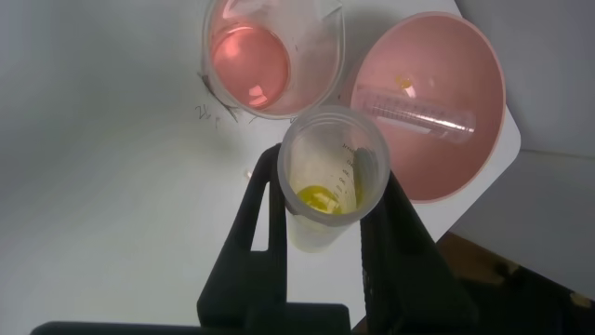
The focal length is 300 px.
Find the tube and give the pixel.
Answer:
[321,201]

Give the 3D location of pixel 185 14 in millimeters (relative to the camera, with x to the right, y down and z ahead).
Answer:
(-87, -124, 238)

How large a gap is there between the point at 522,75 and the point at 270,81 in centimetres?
26.9

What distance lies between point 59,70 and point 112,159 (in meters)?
0.07

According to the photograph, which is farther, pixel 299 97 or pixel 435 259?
pixel 299 97

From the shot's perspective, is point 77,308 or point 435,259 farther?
point 77,308

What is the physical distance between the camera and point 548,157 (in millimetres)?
374

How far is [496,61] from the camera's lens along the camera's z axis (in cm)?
24.8

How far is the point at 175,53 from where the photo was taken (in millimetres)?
241

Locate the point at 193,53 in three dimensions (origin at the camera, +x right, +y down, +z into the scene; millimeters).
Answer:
(-83, -96, 245)

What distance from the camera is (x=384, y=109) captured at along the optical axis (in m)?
0.27

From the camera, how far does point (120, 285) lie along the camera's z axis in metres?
0.26

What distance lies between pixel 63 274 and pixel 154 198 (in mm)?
96

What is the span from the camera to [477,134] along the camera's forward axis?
0.893 feet

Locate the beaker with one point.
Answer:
(272, 57)

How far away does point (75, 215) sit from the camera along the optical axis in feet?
0.79

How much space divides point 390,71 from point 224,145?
6.70 inches

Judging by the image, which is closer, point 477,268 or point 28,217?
point 28,217

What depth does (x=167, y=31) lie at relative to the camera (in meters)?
0.24
